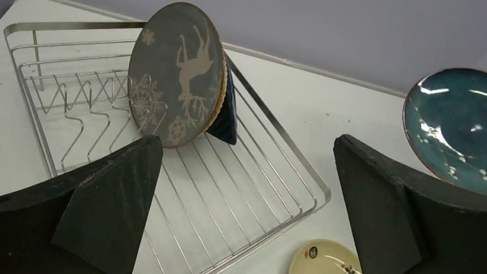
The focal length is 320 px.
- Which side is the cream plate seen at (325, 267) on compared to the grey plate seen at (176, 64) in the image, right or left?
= right
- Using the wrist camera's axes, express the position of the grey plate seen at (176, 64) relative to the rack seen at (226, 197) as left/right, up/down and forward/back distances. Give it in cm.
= 7.3 left, then 20.2 up, then 1.9 back
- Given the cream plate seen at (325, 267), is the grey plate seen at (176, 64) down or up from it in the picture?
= up
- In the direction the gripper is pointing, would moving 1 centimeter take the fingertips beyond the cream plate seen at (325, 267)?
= no
